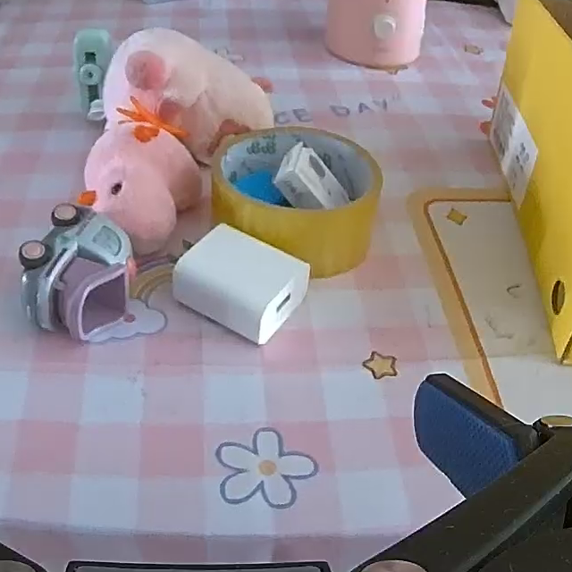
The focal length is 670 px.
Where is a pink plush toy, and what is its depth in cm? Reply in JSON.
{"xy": [141, 174], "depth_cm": 34.3}
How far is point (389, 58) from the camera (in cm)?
53.4
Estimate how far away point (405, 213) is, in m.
0.388
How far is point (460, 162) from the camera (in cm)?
43.3
